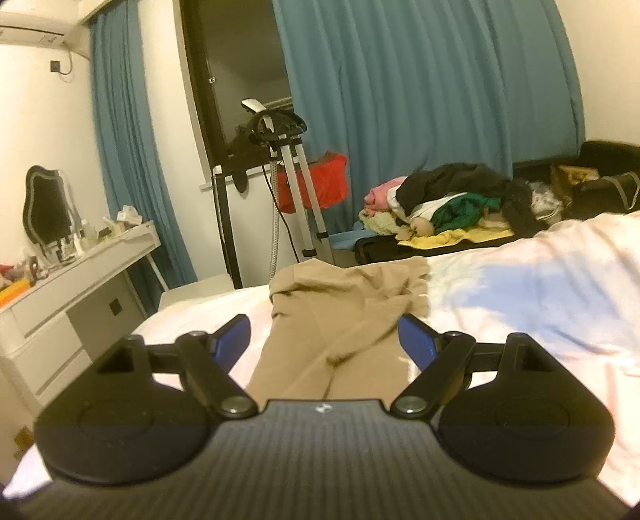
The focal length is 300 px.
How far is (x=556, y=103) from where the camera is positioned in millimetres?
1200

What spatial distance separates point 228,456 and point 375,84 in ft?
5.154

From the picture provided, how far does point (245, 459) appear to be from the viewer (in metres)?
0.041

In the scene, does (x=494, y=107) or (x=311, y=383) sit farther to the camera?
(x=494, y=107)

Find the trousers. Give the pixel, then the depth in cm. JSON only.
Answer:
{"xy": [340, 320], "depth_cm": 40.7}

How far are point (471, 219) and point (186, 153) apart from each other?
5.259ft

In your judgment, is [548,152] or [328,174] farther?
[548,152]

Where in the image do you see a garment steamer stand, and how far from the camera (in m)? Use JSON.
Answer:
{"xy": [288, 176], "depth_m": 1.003}

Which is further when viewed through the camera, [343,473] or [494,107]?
[494,107]

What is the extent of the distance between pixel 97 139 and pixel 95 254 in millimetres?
968

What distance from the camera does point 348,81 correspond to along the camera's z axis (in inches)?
52.59

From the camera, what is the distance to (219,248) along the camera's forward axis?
1.771m

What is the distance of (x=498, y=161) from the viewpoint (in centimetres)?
136.3

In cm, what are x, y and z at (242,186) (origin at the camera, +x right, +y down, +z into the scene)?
(-46.9, -35.2, 161.5)

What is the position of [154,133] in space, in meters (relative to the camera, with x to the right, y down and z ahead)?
(-1.096, -0.741, 1.579)

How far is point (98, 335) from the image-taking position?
4.278ft

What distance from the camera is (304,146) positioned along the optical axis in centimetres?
140.3

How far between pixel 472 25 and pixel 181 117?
179.2 centimetres

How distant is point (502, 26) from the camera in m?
1.087
